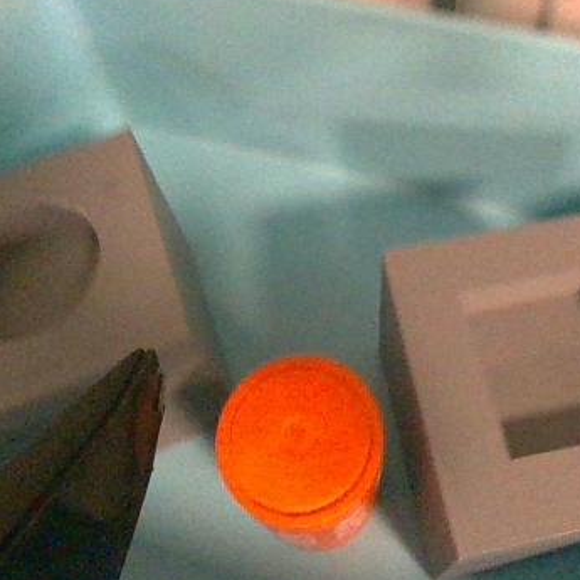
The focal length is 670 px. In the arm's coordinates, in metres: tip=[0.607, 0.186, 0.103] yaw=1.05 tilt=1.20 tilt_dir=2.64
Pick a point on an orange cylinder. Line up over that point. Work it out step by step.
Orange cylinder: pixel (300, 448)
Spot straight below the gripper: (385, 572)
Offset right in the image ≈ -0.024 m
Offset up in the image ≈ 0.015 m
Image right, in the arm's axes = (cos(yaw), sin(yaw)) = (cos(1.05), sin(1.05)) = (0.498, 0.867)
Image up, in the arm's axes = (-sin(yaw), cos(yaw)) = (-0.867, 0.498)
Move = offset right × image right + offset up × image up = -0.024 × (0.498, 0.867) + 0.015 × (-0.867, 0.498) = (-0.025, -0.013) m
Target = tip + move = (0.607, 0.186) + (-0.025, -0.013) = (0.582, 0.173) m
Length of the move = √((-0.025)² + (-0.013)²) = 0.028 m
Lined up already (within 0.02 m)? 0.028 ≥ 0.02, so no
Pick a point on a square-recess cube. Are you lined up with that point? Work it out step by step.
Square-recess cube: pixel (553, 372)
Spot straight below the gripper: (385, 572)
Offset right in the image ≈ 0.049 m
Offset up in the image ≈ 0.040 m
Image right, in the arm's axes = (cos(yaw), sin(yaw)) = (cos(1.05), sin(1.05)) = (0.498, 0.867)
Image up, in the arm's axes = (-sin(yaw), cos(yaw)) = (-0.867, 0.498)
Move = offset right × image right + offset up × image up = 0.049 × (0.498, 0.867) + 0.040 × (-0.867, 0.498) = (-0.010, 0.062) m
Target = tip + move = (0.607, 0.186) + (-0.010, 0.062) = (0.597, 0.248) m
Length of the move = √((-0.010)² + 0.062²) = 0.063 m
Lined up (within 0.02 m)? 0.063 ≥ 0.02, so no
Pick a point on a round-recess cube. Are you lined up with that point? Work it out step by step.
Round-recess cube: pixel (19, 290)
Spot straight below the gripper: (385, 572)
Offset right in the image ≈ -0.120 m
Offset up in the image ≈ 0.069 m
Image right, in the arm's axes = (cos(yaw), sin(yaw)) = (cos(1.05), sin(1.05)) = (0.498, 0.867)
Image up, in the arm's axes = (-sin(yaw), cos(yaw)) = (-0.867, 0.498)
Move = offset right × image right + offset up × image up = -0.120 × (0.498, 0.867) + 0.069 × (-0.867, 0.498) = (-0.120, -0.070) m
Target = tip + move = (0.607, 0.186) + (-0.120, -0.070) = (0.487, 0.116) m
Length of the move = √((-0.120)² + (-0.070)²) = 0.139 m
Lined up (within 0.02 m)? 0.139 ≥ 0.02, so no
